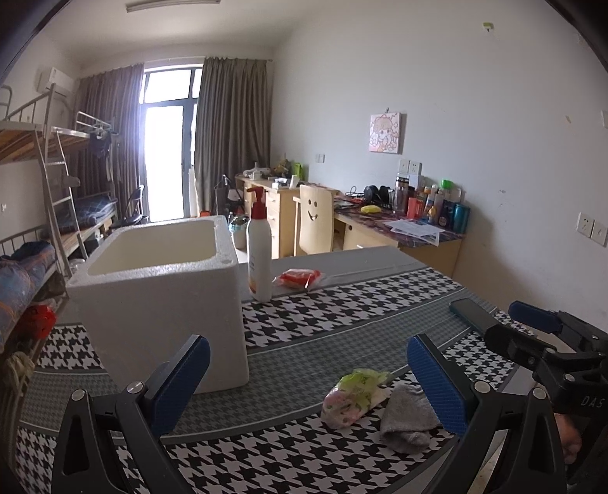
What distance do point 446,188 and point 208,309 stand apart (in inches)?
51.45

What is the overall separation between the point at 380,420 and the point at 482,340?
26.1cm

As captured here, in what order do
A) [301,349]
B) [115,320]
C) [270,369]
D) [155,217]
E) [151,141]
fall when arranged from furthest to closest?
[155,217] → [151,141] → [301,349] → [270,369] → [115,320]

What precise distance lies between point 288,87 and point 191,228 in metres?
3.257

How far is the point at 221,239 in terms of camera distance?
240mm

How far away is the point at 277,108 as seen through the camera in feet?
10.344

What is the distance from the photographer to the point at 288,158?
2.968 meters

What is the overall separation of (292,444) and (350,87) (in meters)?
2.208

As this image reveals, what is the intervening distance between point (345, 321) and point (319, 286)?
114 millimetres

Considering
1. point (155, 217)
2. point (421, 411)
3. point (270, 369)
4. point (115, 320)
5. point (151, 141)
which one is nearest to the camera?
point (115, 320)

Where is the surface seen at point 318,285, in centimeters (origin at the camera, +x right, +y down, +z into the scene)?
(3.0, 7.7, 47.5)

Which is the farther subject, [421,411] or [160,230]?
[160,230]

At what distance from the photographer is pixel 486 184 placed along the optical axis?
0.903m

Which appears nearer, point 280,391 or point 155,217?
point 280,391

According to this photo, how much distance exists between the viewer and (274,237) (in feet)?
6.805

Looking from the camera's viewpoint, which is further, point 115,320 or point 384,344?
point 384,344

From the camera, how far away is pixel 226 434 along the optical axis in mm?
176

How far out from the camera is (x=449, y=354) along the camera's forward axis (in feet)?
0.953

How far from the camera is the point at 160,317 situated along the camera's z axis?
0.560 ft

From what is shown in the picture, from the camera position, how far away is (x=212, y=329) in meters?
0.195

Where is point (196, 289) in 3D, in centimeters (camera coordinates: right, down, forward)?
(-8.6, 3.3, 17.7)

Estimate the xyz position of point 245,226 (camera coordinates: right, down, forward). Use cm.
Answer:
(-63.3, -22.2, 251.8)

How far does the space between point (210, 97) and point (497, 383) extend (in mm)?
4019
